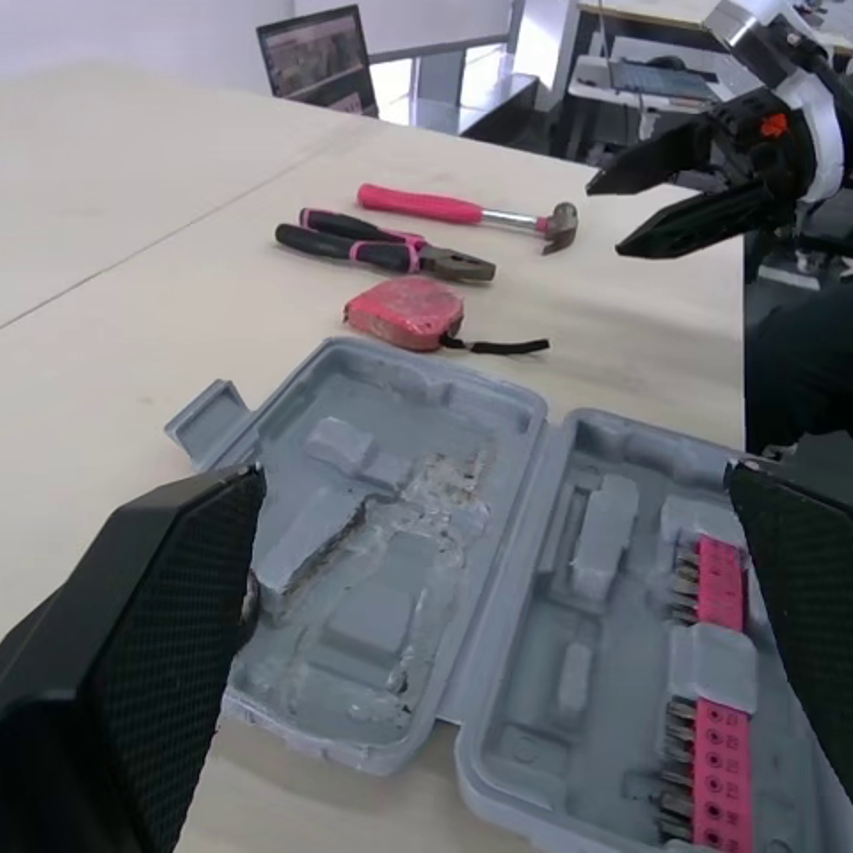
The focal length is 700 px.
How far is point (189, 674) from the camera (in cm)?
7.5
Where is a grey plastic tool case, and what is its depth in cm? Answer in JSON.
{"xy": [464, 558], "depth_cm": 27.0}
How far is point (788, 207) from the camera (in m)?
0.360
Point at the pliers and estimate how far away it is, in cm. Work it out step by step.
Pixel: (326, 235)
Opposite edges: (281, 225), (495, 270)
Size in the image = √((495 − 281)² + (270 − 225)²) = 219 px
True size ≈ 15.1 cm
Depth = focal length × true size ÷ size in the image = 700 × 15.1 ÷ 219 = 48.3 cm
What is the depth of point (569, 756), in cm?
21.4
